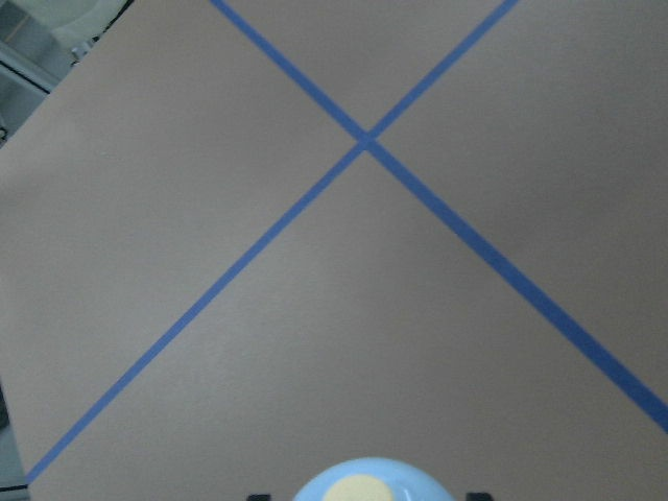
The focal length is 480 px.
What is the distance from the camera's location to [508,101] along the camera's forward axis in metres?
0.335

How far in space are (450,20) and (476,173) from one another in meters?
0.136

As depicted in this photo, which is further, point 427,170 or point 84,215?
point 84,215

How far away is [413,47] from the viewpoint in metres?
0.384

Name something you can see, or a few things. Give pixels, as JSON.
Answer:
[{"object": "small blue bell", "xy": [374, 488]}]

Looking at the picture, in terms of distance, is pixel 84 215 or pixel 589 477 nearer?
pixel 589 477

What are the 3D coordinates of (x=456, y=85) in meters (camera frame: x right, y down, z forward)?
(0.090, -0.124, 0.357)

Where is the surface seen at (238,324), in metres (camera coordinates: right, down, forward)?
(-0.074, 0.056, 0.377)

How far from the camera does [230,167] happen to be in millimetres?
432

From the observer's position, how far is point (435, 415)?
0.293 meters

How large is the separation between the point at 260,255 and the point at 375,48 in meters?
0.195

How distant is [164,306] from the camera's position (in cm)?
41.6

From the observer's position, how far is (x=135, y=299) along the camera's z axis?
434 mm

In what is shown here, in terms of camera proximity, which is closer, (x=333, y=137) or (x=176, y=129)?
(x=333, y=137)

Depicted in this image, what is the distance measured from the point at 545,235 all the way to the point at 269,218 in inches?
8.17

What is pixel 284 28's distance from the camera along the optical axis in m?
0.455

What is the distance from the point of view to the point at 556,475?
258mm

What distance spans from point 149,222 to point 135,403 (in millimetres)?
162
